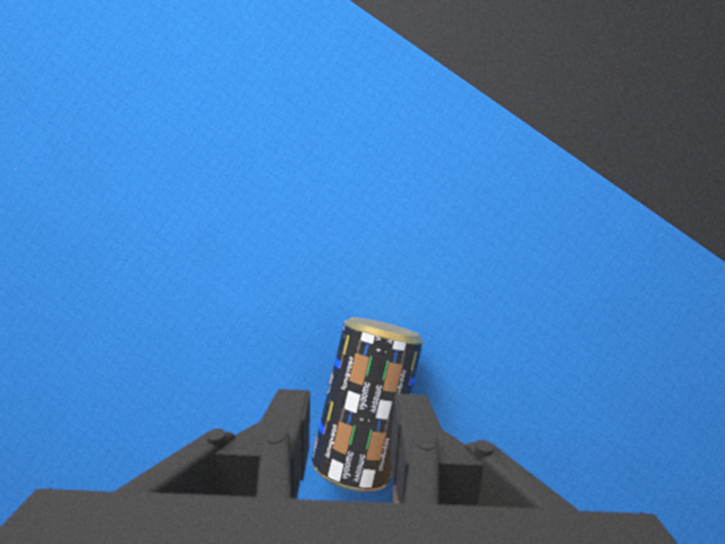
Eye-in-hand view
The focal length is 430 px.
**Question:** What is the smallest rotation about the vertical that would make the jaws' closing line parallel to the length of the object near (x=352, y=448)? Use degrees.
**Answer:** 79

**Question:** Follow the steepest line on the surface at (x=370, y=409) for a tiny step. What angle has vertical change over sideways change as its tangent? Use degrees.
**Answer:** 5

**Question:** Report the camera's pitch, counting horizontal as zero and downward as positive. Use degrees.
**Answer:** 88

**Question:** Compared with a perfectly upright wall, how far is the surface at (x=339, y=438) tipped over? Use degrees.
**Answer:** 62

